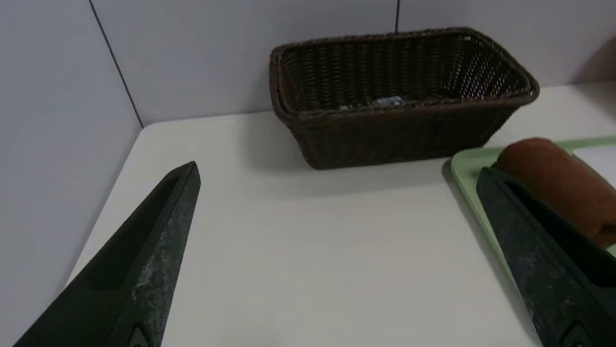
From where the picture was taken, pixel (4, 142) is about 32 centimeters away.
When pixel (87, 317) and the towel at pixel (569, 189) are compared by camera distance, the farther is the towel at pixel (569, 189).
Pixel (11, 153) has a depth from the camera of 32 centimeters.
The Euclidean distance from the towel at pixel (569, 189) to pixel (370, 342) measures 23 centimeters.
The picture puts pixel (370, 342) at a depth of 30 centimeters.
